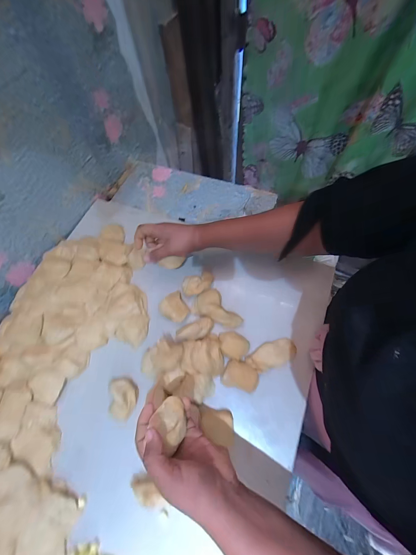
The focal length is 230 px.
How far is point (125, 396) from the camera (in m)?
0.379
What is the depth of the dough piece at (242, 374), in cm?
39.2
